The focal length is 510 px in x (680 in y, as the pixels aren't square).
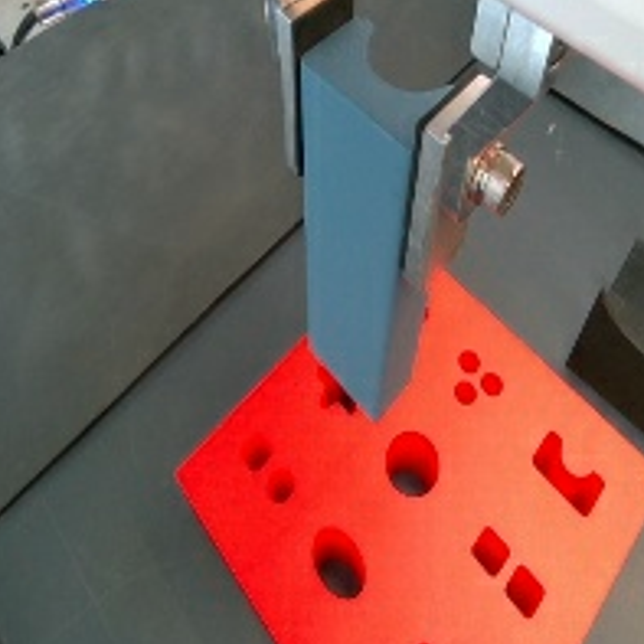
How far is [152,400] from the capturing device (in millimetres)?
421

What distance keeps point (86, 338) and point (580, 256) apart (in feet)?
1.405

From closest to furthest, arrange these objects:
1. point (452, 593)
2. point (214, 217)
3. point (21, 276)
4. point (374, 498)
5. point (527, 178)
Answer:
point (452, 593) → point (374, 498) → point (21, 276) → point (214, 217) → point (527, 178)

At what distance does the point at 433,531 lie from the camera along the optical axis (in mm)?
315

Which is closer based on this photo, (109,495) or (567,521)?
(567,521)

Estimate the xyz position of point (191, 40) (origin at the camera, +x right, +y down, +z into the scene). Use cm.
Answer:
(-10.7, -17.4, 41.8)

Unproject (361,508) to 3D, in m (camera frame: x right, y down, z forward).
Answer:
(0.025, 0.087, 0.323)

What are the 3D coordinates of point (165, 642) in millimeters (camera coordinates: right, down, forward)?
(-103, 158, 342)

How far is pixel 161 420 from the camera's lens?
0.412 metres

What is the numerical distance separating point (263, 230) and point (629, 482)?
32.6 cm

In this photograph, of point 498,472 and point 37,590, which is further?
point 37,590

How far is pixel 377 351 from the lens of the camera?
164 millimetres

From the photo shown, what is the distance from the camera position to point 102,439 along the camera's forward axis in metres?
0.407

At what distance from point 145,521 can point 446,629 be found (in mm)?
218

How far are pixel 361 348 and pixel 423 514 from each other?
177 millimetres

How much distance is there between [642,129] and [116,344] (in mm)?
530

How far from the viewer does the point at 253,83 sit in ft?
1.491

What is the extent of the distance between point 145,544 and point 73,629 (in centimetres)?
5.8

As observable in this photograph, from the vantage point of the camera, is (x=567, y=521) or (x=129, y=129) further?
(x=129, y=129)

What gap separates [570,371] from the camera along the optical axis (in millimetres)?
414

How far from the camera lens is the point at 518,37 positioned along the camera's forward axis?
0.314 feet

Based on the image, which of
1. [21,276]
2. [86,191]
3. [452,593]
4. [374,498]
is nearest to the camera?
[452,593]

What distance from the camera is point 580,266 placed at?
0.461m
